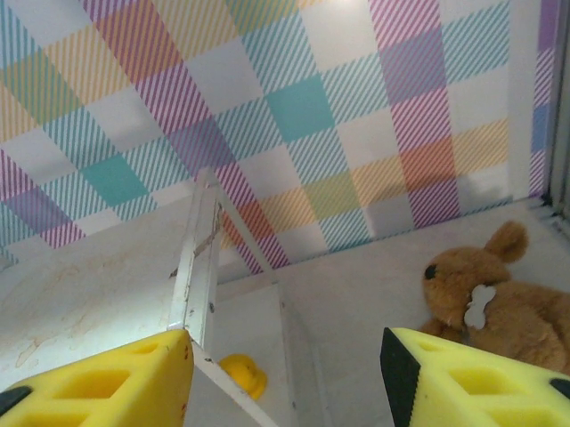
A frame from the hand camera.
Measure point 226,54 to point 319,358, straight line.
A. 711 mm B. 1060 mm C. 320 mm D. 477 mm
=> D. 477 mm
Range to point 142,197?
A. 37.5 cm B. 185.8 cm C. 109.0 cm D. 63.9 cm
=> D. 63.9 cm
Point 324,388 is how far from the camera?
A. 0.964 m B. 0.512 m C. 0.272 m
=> B. 0.512 m
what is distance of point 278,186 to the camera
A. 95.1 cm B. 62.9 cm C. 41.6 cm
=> B. 62.9 cm
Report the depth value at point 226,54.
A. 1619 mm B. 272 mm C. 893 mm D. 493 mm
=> D. 493 mm
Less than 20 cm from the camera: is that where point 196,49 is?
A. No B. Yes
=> A. No
